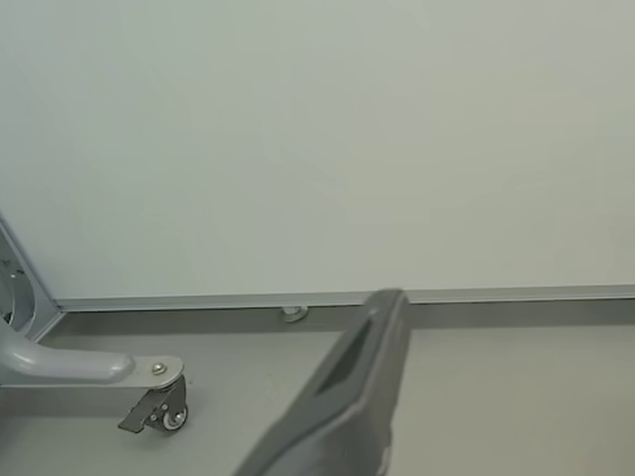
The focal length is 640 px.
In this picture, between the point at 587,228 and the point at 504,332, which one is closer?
the point at 587,228

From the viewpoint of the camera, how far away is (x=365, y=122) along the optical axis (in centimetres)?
66.7

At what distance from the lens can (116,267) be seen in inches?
34.79

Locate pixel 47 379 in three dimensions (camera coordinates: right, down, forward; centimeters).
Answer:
(-28.6, 15.8, 80.7)

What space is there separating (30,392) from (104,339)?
0.105 m

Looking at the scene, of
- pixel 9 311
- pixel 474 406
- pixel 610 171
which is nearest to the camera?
pixel 610 171

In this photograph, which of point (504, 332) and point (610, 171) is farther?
point (504, 332)

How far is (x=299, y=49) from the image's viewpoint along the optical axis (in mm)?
647

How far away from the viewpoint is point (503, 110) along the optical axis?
61.2cm

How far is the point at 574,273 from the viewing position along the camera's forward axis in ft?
2.258

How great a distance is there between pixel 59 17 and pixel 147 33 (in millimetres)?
86

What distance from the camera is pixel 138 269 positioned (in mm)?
873

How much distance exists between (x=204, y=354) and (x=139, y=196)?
0.229 meters

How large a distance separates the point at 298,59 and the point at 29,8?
10.26 inches

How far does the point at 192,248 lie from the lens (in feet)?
2.727

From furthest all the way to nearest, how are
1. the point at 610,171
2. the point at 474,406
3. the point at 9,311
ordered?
the point at 9,311 → the point at 474,406 → the point at 610,171

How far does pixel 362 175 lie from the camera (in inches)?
27.69

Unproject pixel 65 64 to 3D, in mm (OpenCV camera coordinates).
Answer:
(-241, -173, 735)

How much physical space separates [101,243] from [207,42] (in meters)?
0.312

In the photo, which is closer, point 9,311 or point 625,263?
point 625,263

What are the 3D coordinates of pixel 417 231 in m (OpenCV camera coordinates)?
(0.112, -0.007, 0.723)

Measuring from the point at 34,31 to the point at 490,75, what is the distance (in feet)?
1.470

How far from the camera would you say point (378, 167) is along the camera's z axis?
69.2 centimetres
